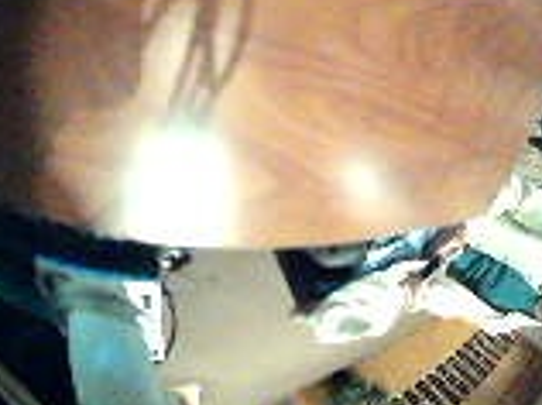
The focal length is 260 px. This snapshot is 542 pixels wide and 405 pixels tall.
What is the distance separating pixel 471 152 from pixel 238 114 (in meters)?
0.248

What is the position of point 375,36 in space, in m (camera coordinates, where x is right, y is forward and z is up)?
(0.054, 0.112, 0.089)

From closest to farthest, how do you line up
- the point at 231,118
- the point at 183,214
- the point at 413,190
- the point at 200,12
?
the point at 200,12, the point at 231,118, the point at 183,214, the point at 413,190

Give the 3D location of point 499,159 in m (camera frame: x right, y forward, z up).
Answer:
(0.303, 0.262, 0.032)

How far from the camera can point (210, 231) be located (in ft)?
0.559

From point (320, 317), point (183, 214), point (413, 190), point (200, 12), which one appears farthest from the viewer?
point (320, 317)

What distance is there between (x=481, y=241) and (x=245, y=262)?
1121 millimetres

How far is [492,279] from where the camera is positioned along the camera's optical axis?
0.666 meters

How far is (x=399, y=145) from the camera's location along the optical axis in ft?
0.569

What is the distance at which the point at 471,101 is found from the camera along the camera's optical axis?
17.0 cm

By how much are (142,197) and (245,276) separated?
146.6 cm

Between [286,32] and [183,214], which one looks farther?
[183,214]

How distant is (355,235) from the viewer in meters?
0.224

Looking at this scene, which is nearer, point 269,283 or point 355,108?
point 355,108

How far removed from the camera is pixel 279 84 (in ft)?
0.391

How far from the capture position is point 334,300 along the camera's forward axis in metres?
0.618

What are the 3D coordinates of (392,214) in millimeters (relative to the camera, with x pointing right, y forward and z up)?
(109, 228, -16)

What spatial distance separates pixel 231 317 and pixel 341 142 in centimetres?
190.4

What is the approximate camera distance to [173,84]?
10.8 cm

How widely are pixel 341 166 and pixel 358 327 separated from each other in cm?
60.8

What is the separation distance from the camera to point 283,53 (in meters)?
0.109

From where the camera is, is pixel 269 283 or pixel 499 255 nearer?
pixel 499 255
